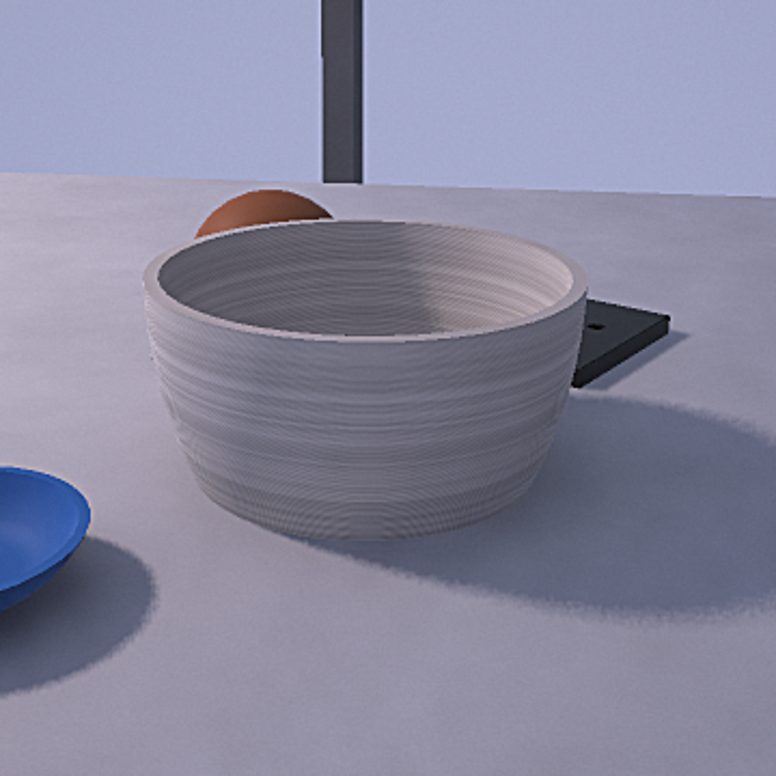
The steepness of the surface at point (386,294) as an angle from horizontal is 82°.
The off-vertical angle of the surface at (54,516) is 39°.
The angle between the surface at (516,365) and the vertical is 3°.
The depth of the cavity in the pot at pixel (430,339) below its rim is 5.7 centimeters.
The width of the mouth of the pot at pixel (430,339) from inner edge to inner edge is 12.6 centimeters.
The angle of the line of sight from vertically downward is 68°.
